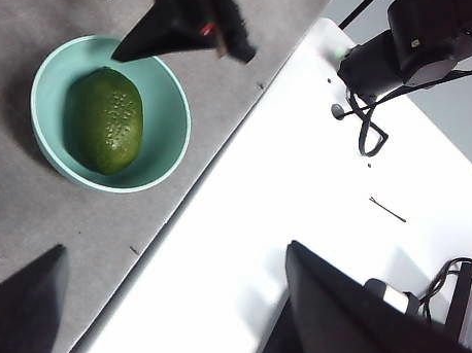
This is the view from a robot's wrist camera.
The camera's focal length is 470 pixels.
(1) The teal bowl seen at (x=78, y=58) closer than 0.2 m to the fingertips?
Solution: Nope
